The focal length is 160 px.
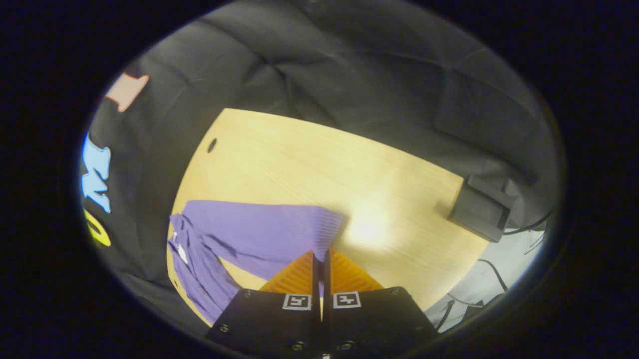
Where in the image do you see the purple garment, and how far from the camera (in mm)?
[250,232], 219 mm

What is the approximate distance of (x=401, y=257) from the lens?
5.23 inches

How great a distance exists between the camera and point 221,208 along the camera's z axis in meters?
0.265

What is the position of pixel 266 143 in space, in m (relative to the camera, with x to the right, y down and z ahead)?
(-0.099, -0.083, 0.275)

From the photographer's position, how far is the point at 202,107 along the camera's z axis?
39.9 centimetres

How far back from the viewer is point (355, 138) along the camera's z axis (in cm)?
19.8

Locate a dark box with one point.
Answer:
(481,209)

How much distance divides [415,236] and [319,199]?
120 millimetres

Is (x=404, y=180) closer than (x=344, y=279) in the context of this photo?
No

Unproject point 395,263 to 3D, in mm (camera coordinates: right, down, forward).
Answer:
(78, 94, 133)

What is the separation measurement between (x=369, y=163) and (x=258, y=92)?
0.549 meters

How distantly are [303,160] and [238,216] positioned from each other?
0.502 feet

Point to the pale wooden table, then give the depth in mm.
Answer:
(309,160), 221 mm

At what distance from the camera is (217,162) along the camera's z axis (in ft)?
1.135

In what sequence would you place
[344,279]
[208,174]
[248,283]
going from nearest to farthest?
1. [344,279]
2. [248,283]
3. [208,174]

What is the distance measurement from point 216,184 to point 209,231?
12.3cm

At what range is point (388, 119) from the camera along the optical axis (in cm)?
47.4

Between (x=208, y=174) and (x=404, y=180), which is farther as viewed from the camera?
(x=208, y=174)

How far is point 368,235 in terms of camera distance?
0.156 meters

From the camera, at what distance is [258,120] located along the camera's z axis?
12.50 inches
